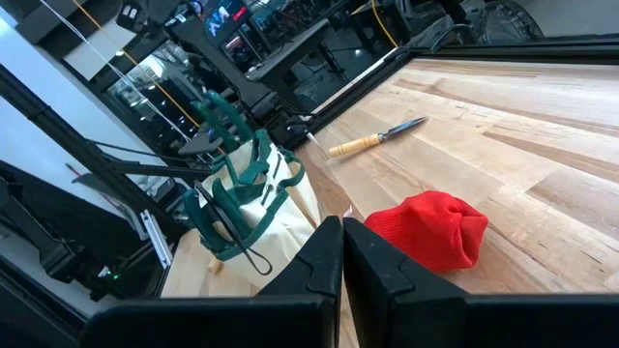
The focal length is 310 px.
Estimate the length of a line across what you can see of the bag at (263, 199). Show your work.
Actual span ≈ 15.1 cm
Opposite edges: (211, 252), (300, 163)
Span in the image = √((300 - 211)² + (252 - 163)²) = 126 px
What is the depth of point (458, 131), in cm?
42.0
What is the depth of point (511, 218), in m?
0.28
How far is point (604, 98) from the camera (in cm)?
31.3
